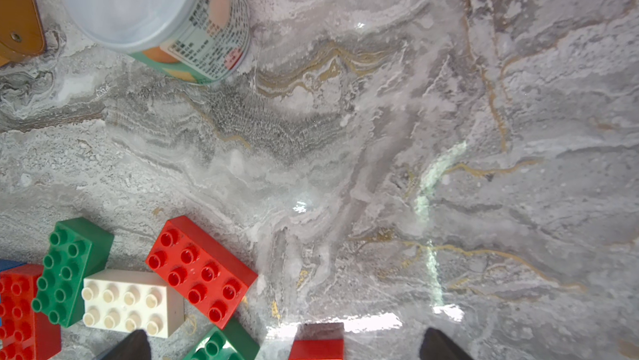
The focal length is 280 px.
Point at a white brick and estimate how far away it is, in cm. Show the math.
Position in the image: (117, 291)
Opposite edges: (82, 294), (183, 308)
Span in pixels = √((183 − 82)² + (308 − 294)²) = 102 px
True span ≈ 6.7 cm
Depth = focal length × true span / span in pixels = 280 × 6.7 / 102 = 18.4 cm
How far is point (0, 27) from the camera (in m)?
0.18
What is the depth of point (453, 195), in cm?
15.4
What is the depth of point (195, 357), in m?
0.17
